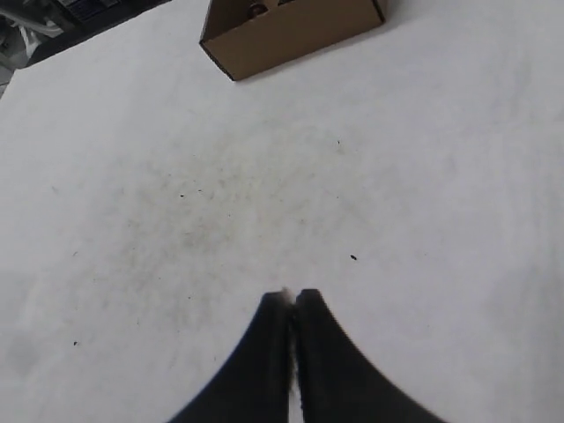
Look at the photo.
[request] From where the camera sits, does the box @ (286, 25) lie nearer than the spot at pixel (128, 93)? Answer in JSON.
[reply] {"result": true}
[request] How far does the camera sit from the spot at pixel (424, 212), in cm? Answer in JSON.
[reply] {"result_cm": 23.3}
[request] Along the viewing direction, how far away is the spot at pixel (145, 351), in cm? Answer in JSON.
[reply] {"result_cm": 29.5}
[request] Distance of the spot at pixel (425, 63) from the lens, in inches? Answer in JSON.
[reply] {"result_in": 11.0}
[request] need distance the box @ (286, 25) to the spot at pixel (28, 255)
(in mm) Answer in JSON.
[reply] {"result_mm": 335}
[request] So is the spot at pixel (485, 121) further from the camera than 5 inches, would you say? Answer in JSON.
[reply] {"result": true}
